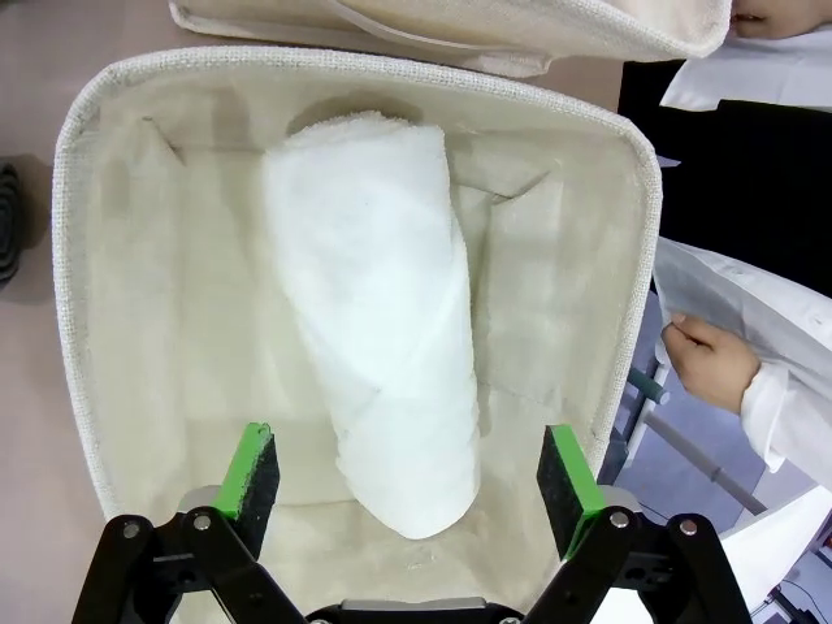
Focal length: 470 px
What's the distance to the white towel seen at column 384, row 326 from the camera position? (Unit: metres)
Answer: The depth is 0.198 m.
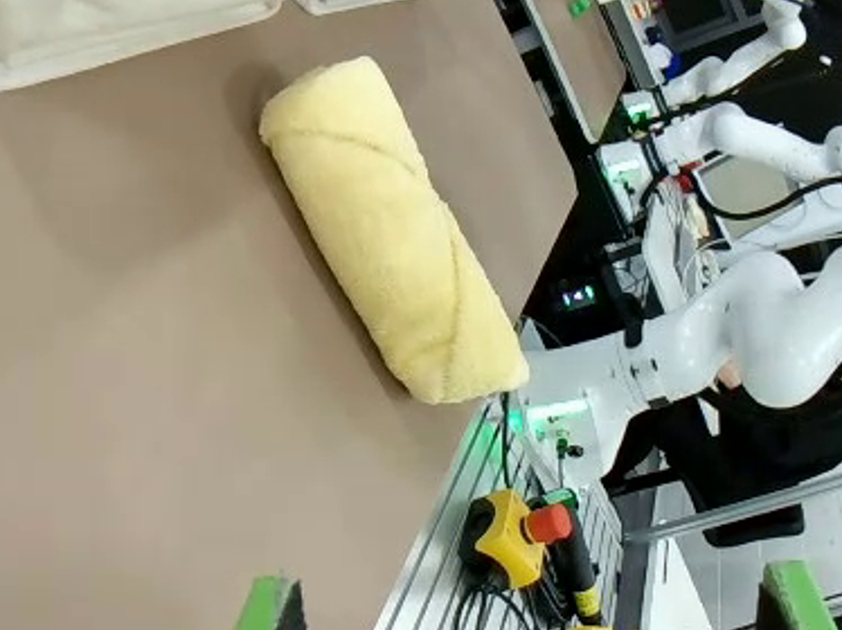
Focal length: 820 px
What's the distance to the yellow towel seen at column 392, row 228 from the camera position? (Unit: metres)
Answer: The depth is 0.451 m.
